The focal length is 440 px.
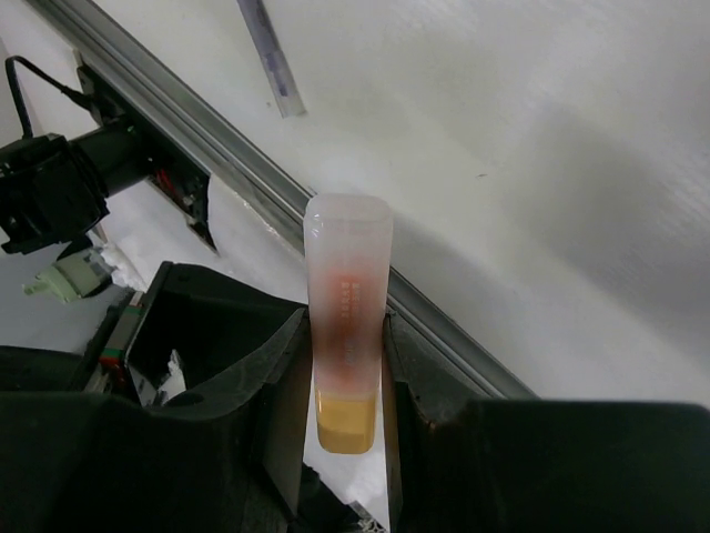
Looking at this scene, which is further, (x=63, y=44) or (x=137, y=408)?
(x=63, y=44)

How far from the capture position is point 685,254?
18.0cm

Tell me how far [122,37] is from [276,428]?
0.424 metres

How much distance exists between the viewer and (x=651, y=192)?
174 mm

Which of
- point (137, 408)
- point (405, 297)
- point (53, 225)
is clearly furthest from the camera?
point (53, 225)

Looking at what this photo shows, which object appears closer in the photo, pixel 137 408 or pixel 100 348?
pixel 137 408

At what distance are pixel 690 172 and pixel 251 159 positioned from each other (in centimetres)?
29.6

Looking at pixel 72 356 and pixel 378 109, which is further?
pixel 378 109

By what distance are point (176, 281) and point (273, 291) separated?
0.258 meters

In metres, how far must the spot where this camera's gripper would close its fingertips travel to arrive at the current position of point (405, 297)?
0.182

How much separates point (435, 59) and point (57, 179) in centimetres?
34.0

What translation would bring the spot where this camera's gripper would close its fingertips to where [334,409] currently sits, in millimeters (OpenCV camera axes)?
(-5, 34, 9)

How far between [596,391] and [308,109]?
0.805 feet

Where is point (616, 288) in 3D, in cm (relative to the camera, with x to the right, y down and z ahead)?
(12.1, 1.2, 20.9)

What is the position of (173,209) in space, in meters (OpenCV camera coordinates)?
(-0.228, -0.065, 0.518)

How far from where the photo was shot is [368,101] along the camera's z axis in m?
0.242

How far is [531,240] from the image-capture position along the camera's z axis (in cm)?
22.5

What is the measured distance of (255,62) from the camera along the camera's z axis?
284 millimetres

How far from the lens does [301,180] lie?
1.076ft

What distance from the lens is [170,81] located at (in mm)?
369

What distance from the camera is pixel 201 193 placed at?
0.431 meters

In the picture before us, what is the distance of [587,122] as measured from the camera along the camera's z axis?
6.91 inches

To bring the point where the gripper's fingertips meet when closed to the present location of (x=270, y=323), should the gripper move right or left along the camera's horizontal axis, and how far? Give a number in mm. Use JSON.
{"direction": "left", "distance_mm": 39}

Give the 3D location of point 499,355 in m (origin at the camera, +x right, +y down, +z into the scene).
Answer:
(0.091, 0.062, 0.294)

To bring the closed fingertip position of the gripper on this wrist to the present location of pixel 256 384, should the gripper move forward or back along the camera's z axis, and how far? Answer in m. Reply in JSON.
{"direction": "back", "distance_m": 0.066}

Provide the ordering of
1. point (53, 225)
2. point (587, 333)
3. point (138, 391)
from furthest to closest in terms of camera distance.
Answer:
1. point (53, 225)
2. point (587, 333)
3. point (138, 391)

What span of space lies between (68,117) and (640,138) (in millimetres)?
657
